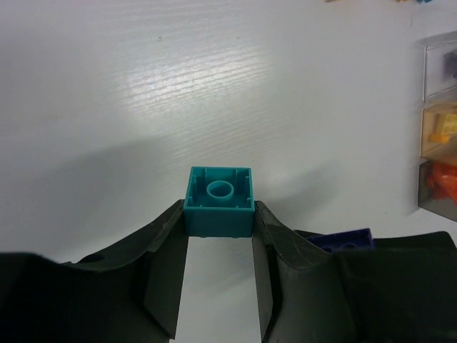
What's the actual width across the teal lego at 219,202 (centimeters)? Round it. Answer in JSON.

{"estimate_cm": 3}

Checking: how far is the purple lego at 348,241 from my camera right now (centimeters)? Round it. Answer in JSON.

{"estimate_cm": 22}

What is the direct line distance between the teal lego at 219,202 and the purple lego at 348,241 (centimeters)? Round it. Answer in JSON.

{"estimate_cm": 13}

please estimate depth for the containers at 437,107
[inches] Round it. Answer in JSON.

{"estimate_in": 14}

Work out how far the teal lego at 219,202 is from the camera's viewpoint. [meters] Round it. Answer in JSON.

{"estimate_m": 0.13}

